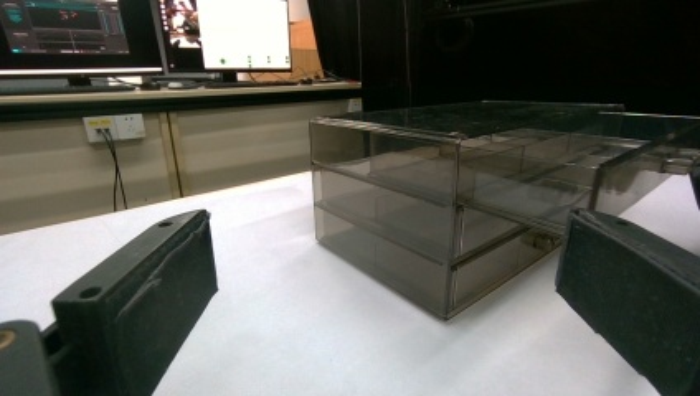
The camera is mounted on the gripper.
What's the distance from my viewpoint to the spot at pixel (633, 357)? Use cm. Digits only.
6.6

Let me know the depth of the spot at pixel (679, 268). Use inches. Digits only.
2.3

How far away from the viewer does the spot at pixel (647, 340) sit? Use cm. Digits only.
6.2

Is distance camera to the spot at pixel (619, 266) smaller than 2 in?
No

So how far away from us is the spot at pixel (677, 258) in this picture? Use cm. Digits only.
6.1

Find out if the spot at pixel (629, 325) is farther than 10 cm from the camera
No

